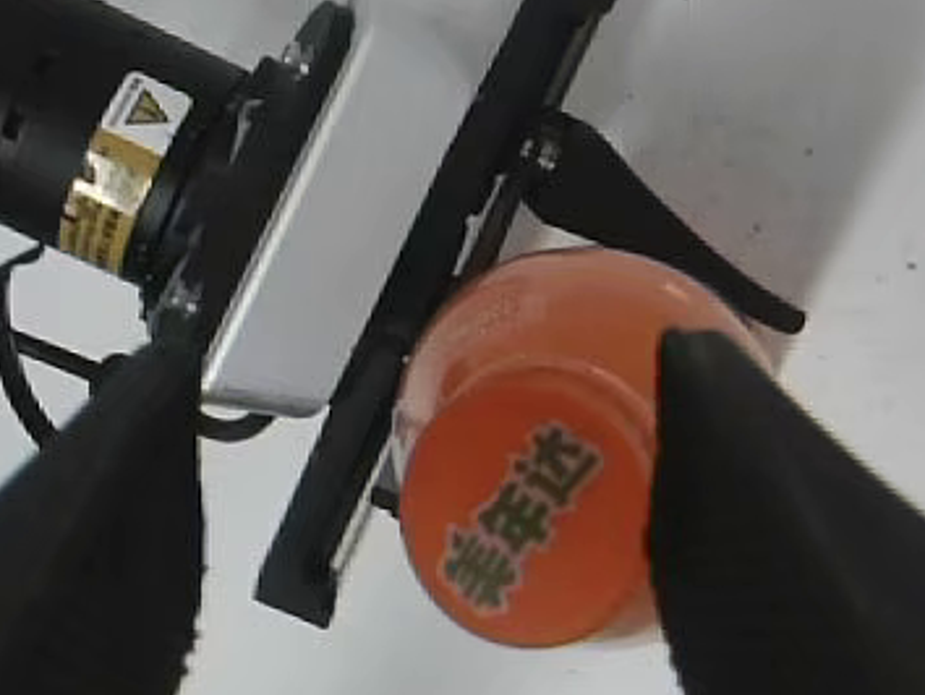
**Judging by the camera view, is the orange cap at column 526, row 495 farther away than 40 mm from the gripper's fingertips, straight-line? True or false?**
false

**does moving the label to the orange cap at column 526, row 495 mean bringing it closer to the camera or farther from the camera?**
closer

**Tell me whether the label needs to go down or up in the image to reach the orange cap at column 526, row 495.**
down

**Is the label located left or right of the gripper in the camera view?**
left

